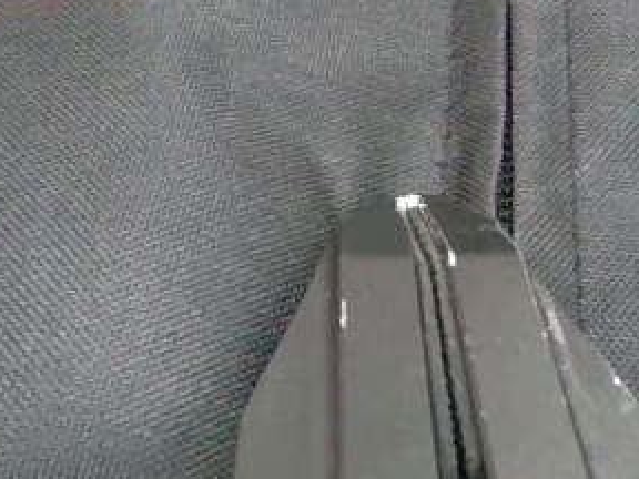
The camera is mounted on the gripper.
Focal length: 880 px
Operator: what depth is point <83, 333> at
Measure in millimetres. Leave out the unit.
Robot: 88
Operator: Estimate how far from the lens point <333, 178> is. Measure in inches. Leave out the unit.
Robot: 4.0
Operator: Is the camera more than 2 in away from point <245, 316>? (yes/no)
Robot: Yes
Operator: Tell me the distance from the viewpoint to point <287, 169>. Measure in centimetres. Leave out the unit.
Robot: 10.1
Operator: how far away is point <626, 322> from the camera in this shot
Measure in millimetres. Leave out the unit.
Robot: 90
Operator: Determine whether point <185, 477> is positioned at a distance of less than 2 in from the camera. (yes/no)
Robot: No
